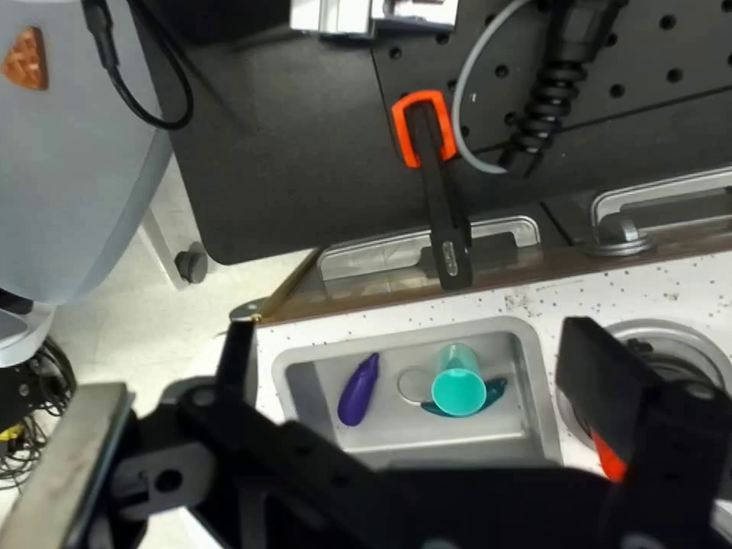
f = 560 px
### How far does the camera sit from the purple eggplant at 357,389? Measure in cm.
61.0

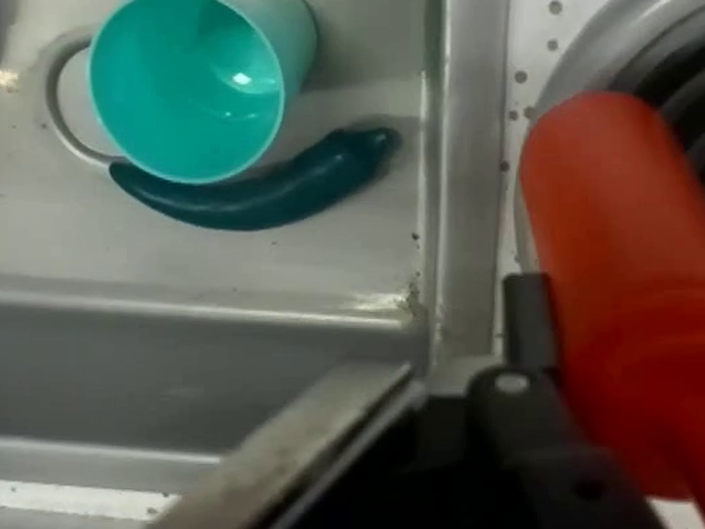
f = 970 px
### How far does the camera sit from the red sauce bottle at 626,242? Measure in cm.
14.6

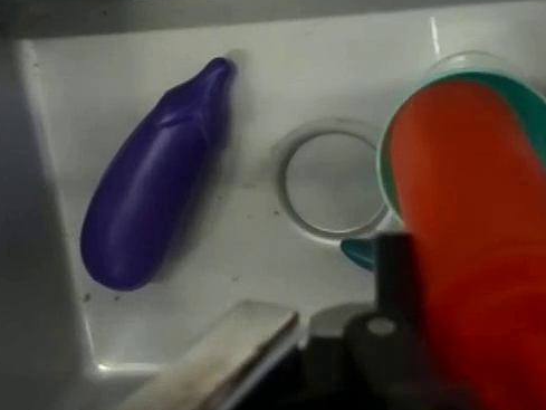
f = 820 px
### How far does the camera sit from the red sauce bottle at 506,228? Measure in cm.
14.0

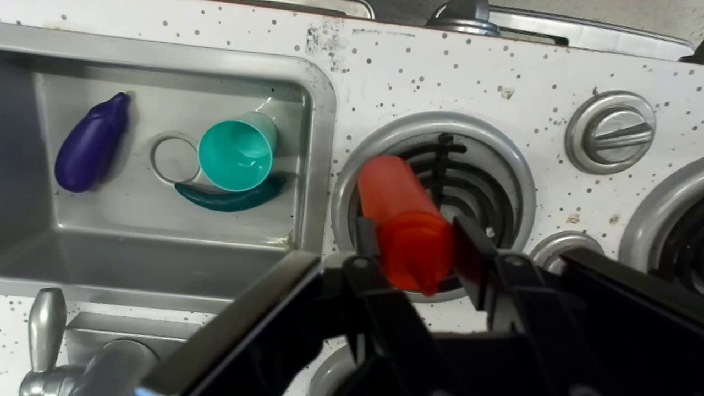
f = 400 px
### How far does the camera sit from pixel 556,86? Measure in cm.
24.2

